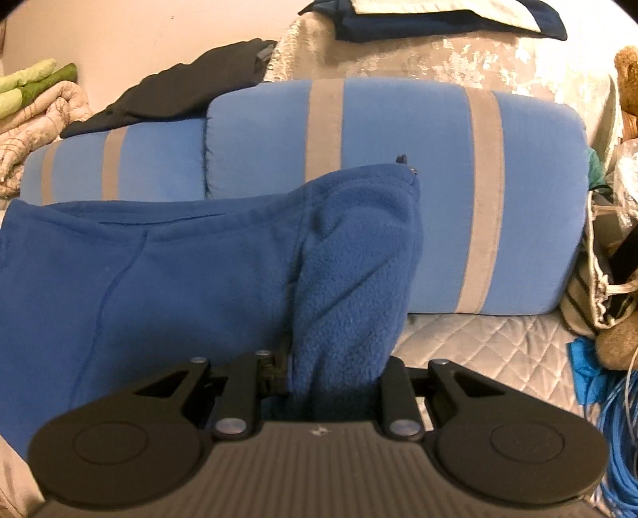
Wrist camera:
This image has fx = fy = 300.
the striped blue cushions located at x=410, y=133 camera distance (cm) ... 31.9
viewer distance to the surface at x=178, y=373 (cm) ... 7.9
measured depth of the surface at x=170, y=120 (cm) ... 37.0
3D distance between the striped blue cushions located at x=410, y=133 and the surface at x=115, y=176 (cm) ... 43.7
the surface at x=398, y=260 distance from viewpoint (cm) ... 10.7
the surface at x=352, y=54 range from camera (cm) ... 37.0
the surface at x=566, y=220 depth (cm) ... 30.7
the surface at x=115, y=176 z distance from camera (cm) ... 37.2
